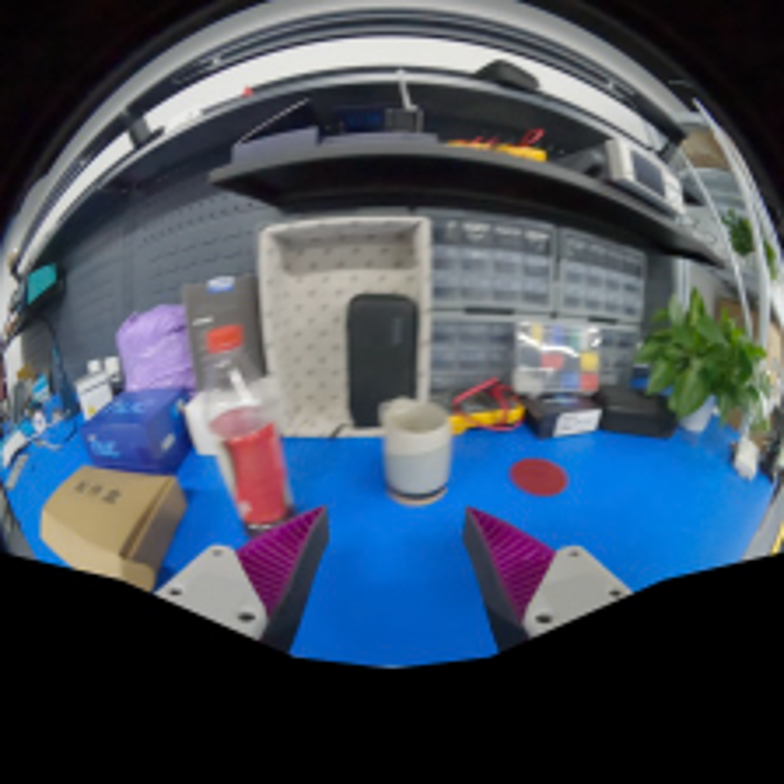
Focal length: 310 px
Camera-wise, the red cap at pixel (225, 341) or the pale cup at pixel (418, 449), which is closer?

The red cap

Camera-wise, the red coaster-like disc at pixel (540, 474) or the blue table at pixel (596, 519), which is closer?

The blue table

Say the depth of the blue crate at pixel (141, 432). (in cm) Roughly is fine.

Approx. 34 cm

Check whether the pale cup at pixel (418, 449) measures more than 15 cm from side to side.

No

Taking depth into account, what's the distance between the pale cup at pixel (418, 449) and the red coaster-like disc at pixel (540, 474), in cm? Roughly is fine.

Approx. 21 cm

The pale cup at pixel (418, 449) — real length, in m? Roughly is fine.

Approx. 0.12 m

